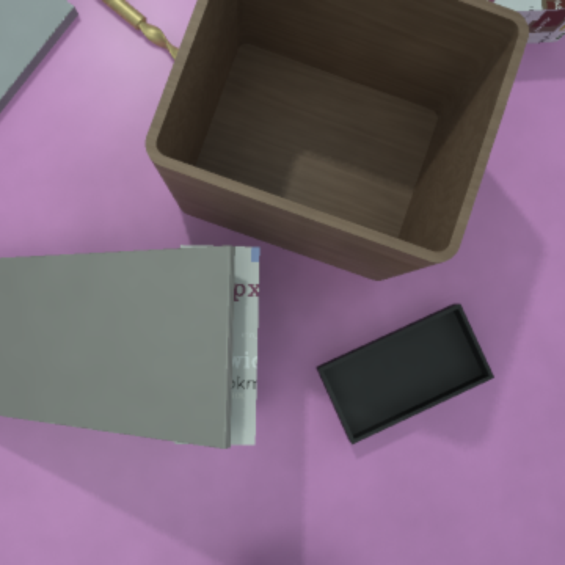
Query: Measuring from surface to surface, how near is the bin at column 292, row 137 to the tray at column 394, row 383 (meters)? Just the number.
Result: 0.031
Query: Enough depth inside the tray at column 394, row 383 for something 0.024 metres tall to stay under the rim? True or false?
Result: False
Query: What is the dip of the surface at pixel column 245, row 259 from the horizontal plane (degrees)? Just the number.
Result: 0
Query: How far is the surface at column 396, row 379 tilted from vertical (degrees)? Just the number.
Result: 90
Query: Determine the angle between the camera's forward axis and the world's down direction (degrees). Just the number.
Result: 5
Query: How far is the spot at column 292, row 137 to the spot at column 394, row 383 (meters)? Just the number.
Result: 0.162
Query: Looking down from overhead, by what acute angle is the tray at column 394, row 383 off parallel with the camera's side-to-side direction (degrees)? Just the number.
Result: 24
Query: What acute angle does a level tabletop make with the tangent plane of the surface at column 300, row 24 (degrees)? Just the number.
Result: 90
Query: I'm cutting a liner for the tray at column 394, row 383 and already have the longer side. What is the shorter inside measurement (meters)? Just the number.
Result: 0.044
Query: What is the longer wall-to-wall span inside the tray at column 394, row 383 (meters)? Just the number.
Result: 0.089
